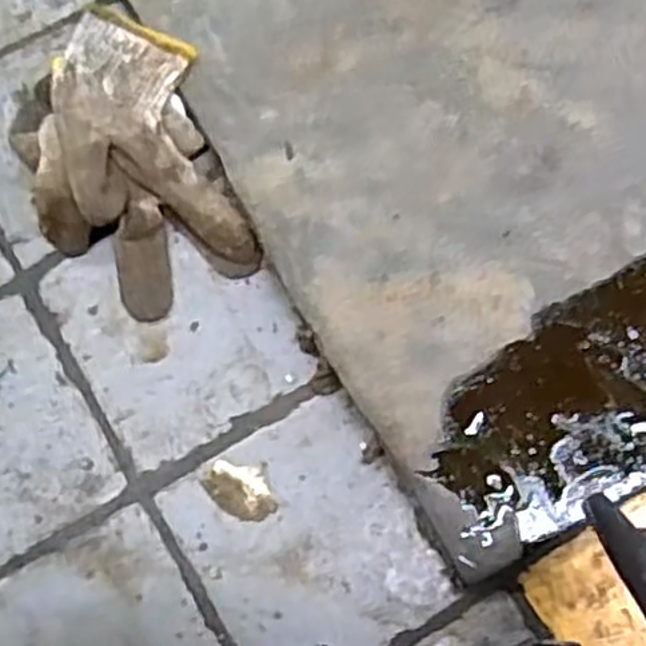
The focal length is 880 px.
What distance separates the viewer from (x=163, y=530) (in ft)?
1.696

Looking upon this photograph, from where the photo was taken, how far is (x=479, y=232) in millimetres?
552

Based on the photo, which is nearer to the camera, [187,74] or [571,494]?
[571,494]

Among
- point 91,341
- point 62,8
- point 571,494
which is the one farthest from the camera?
point 62,8

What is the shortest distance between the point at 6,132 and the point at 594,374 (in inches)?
16.12

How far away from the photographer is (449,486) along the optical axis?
1.622 feet

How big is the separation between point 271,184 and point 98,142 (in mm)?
109

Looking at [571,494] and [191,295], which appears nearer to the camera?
[571,494]

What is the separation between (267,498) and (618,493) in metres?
0.204

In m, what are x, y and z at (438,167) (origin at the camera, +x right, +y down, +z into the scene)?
(0.074, -0.098, 0.567)

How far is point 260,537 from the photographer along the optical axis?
0.513 metres

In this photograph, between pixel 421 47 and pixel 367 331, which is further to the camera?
pixel 421 47

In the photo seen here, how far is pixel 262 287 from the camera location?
1.826 feet

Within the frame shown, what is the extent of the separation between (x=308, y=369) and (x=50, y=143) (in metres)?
0.209

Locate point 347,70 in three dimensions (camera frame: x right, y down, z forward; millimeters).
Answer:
(17, -164, 587)

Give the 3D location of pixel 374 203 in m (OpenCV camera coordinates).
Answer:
(0.033, -0.073, 0.554)

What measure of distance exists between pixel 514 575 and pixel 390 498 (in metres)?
0.083

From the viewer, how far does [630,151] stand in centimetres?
57.0

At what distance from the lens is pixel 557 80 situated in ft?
1.942

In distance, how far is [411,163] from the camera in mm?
566

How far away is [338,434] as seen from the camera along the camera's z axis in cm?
52.8

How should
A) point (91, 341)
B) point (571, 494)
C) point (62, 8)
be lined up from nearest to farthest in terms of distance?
point (571, 494) → point (91, 341) → point (62, 8)

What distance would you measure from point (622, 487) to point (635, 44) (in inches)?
12.02
